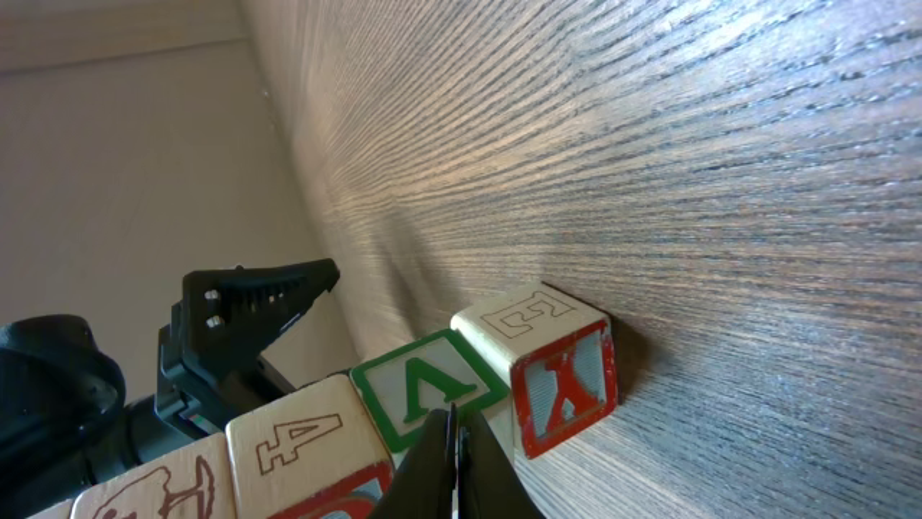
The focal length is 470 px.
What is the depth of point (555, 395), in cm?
11.1
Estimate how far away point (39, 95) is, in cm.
56.5
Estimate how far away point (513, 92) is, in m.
0.119
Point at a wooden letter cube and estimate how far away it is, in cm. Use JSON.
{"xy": [539, 333], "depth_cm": 11.1}
